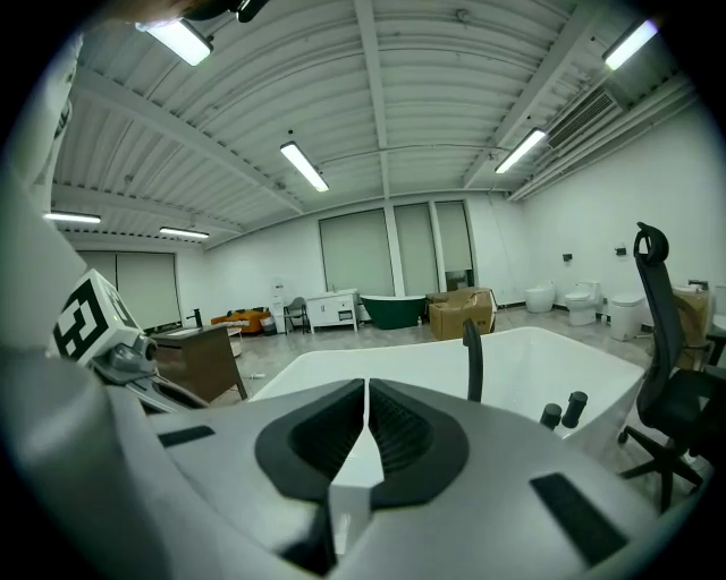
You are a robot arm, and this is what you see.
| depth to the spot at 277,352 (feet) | 8.2 |
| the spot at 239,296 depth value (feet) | 13.3 |
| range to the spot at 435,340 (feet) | 7.6 |
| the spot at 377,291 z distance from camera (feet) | 12.6 |
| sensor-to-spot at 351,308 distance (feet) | 11.0 |
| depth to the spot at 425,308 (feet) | 10.3 |
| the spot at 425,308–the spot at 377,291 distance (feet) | 3.8 |
